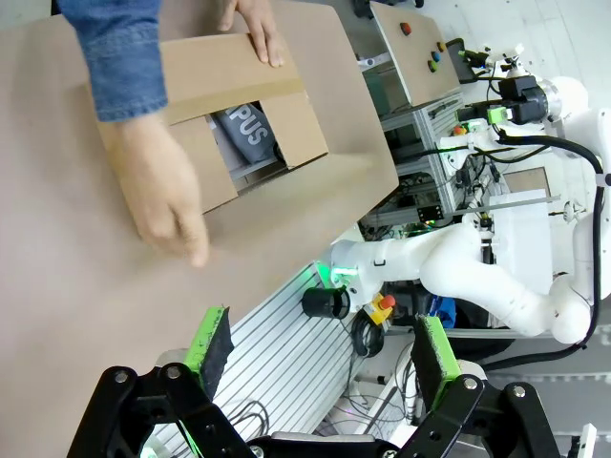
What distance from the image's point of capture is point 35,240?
1.172 ft

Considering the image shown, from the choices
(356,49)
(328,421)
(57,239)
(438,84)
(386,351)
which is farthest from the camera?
(356,49)

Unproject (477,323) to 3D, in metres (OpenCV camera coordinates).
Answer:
(1.377, 0.720, 2.479)

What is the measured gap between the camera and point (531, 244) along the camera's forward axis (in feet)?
5.464

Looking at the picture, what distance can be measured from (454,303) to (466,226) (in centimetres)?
161.7

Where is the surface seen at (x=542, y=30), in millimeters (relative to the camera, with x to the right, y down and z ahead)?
(1973, -1698, 2027)

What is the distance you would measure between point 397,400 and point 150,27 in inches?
44.47

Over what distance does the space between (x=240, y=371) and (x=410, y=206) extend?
168.2 centimetres

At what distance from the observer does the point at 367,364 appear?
1073 mm

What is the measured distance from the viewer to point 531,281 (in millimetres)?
1651

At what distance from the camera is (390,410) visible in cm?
96.7

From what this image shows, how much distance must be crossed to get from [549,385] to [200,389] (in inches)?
134.95

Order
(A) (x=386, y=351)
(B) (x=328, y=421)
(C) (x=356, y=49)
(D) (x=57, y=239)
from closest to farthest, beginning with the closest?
1. (D) (x=57, y=239)
2. (B) (x=328, y=421)
3. (A) (x=386, y=351)
4. (C) (x=356, y=49)

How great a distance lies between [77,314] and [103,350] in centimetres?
6.3

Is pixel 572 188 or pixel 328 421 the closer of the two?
pixel 328 421

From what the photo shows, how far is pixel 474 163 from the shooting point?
2155 millimetres

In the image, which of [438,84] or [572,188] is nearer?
[438,84]

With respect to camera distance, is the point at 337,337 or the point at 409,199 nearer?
the point at 337,337

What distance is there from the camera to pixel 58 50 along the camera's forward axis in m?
0.375

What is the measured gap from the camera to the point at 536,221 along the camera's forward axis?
1.655 metres

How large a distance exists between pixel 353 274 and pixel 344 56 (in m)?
0.619

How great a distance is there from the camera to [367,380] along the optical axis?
1.028m

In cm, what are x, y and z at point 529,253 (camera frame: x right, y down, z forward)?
(125.9, 10.9, 167.0)
